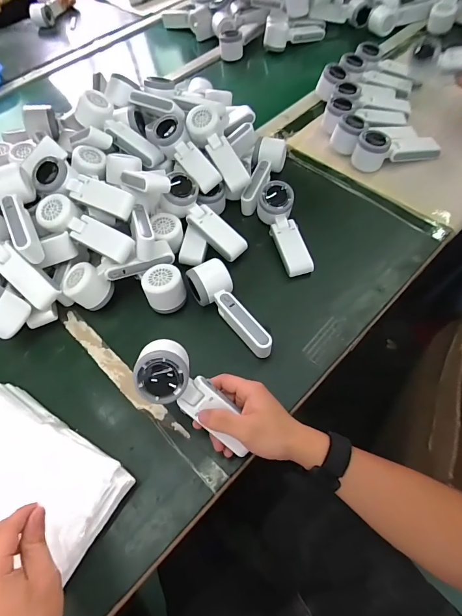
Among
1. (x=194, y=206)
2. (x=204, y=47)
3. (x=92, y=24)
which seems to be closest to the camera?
(x=194, y=206)

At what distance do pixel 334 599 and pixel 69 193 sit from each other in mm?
704

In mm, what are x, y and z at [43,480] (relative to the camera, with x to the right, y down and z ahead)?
(-209, 192, 402)

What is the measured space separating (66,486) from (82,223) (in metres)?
0.354

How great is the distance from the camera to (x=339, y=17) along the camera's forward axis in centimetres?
94.8

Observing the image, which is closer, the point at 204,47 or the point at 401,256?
the point at 401,256

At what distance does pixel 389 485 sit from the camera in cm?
39.7

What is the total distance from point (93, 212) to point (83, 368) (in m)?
0.238

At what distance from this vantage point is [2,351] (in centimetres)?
53.2

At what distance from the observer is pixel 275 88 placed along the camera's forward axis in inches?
40.32

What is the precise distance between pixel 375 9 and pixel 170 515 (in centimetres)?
119.6

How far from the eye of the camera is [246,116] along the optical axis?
65.6 cm

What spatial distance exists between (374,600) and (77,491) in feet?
1.351

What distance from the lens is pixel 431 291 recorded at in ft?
3.197

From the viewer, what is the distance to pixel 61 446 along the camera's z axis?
421mm

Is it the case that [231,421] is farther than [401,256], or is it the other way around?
[401,256]

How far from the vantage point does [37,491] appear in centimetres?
39.6

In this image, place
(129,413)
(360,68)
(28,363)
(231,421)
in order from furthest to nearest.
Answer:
(360,68) → (28,363) → (129,413) → (231,421)

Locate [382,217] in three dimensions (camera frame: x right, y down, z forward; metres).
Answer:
(0.249, -0.148, 0.592)

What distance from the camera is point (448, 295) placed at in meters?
0.923

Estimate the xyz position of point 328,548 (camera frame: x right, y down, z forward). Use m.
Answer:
(0.142, 0.349, 0.524)

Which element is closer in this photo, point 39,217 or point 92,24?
point 39,217

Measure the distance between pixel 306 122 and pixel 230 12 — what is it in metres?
0.514
